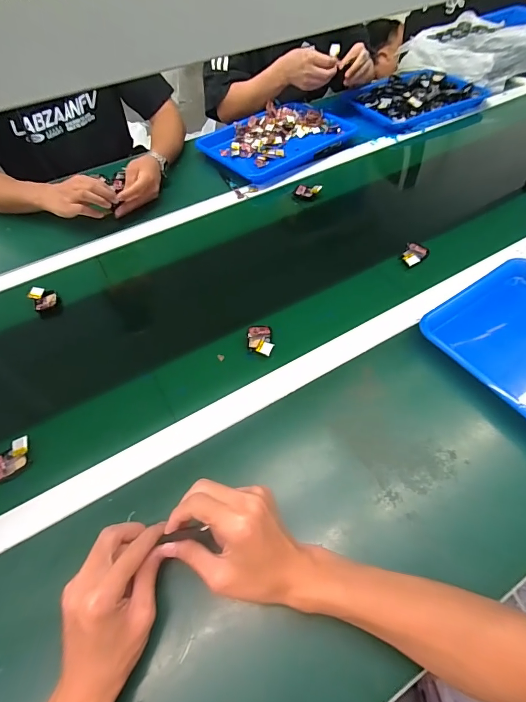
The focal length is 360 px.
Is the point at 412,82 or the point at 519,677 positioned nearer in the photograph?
the point at 519,677

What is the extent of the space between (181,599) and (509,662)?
0.293 metres

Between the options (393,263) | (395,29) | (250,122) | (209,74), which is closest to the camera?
(393,263)

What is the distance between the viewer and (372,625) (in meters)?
0.309

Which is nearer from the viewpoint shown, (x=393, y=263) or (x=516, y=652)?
(x=516, y=652)

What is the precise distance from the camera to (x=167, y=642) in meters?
0.356

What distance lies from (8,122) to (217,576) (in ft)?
3.174

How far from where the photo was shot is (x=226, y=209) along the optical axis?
755 mm

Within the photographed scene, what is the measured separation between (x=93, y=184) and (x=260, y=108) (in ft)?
1.789

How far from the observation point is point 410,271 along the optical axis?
0.615 meters

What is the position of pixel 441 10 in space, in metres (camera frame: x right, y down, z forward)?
(0.657, -1.255, 1.339)

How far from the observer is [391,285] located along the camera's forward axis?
0.598 m

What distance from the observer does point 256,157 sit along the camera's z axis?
2.737ft

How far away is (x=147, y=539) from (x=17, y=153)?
2.927ft

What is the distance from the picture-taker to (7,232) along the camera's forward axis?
28.93 inches

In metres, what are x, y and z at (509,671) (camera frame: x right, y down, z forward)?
(0.194, 0.252, 0.286)

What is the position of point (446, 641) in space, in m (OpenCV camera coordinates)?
(0.151, 0.238, 0.298)

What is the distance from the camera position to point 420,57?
104.7 cm

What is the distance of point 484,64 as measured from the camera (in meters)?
0.971

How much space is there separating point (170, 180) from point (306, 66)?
0.409m

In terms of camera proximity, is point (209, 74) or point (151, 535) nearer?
point (151, 535)

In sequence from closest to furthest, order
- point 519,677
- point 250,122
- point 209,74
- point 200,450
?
point 519,677
point 200,450
point 250,122
point 209,74

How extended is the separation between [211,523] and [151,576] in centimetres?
9.3
